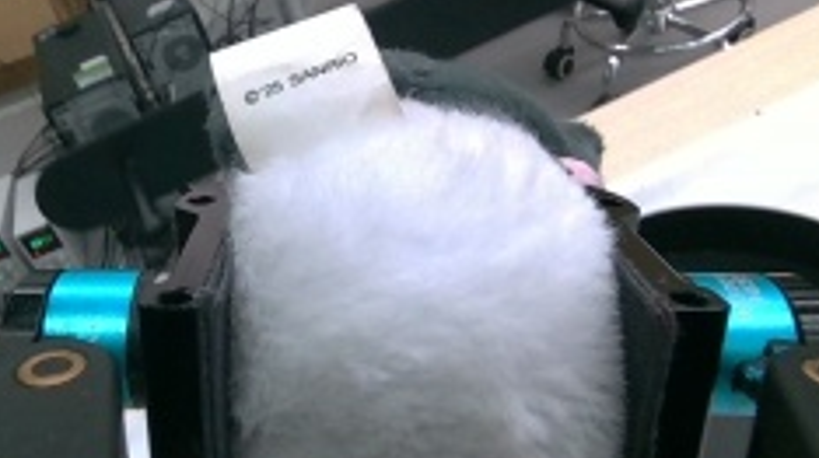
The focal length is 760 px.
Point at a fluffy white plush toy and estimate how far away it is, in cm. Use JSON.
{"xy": [421, 309], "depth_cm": 7.7}
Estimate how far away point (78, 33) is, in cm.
157.9
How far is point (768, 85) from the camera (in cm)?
46.3
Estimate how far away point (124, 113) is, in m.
1.413
